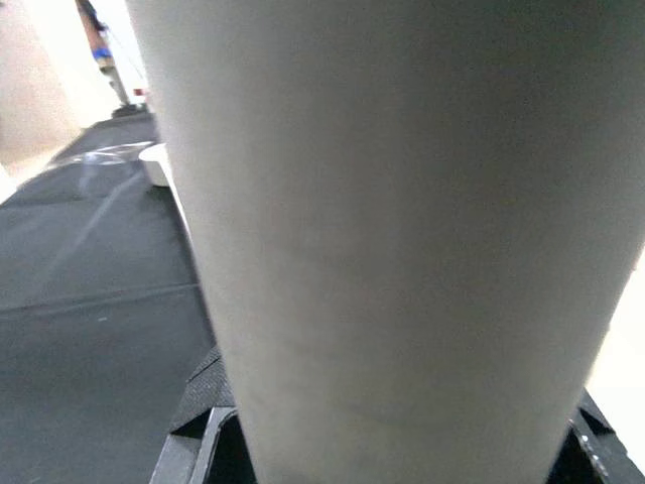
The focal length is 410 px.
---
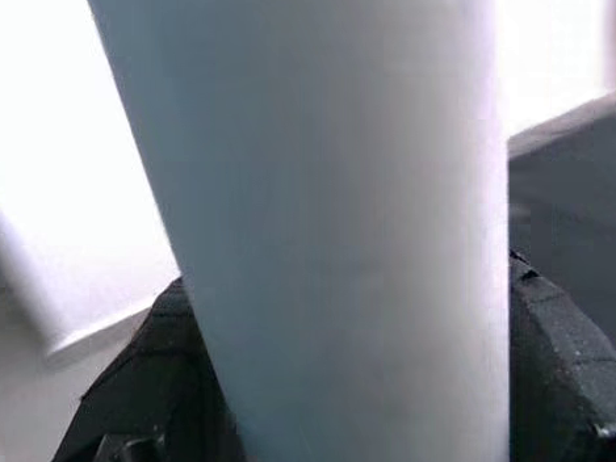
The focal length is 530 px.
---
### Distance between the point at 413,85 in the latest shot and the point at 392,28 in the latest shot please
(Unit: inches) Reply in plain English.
Somewhere around 0.2 inches.

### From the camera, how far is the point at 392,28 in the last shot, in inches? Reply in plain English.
Approximately 1.9 inches.

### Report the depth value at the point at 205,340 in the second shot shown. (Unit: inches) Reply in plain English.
I'd say 2.5 inches.

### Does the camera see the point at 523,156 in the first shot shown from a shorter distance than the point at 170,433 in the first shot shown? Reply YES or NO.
YES.

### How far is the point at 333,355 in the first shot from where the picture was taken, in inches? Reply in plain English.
1.9 inches.

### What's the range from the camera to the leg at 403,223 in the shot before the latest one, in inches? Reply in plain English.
Close to 1.6 inches.

